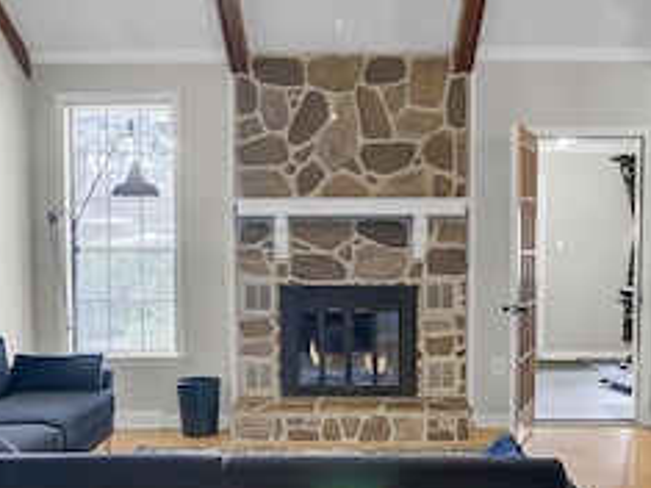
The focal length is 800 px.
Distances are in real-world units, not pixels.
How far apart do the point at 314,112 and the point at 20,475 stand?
3.94 meters

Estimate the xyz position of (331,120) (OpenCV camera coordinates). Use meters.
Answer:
(0.05, -0.94, 5.97)

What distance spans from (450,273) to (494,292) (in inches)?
14.1

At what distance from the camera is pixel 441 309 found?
6001 millimetres

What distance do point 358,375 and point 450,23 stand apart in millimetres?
2674

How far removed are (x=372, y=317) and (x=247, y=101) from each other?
6.17 feet

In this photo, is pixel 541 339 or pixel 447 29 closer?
pixel 447 29

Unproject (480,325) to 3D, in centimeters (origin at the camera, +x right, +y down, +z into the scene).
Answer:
(117, 60, 597)

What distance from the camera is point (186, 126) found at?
19.6 ft

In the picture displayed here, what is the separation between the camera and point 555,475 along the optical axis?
246 centimetres

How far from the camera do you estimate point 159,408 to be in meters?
6.14

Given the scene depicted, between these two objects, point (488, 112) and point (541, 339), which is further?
point (541, 339)

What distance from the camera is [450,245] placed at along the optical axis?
5973 millimetres

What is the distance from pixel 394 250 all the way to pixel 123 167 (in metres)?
2.17

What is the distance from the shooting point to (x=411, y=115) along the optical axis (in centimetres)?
593

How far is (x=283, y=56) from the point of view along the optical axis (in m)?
5.92

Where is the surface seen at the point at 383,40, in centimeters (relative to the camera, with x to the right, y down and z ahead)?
(44, -150, 575)

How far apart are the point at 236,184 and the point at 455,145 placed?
1677mm

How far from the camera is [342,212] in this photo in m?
5.87

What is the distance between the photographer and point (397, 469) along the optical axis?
2459 mm

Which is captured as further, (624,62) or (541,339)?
(541,339)
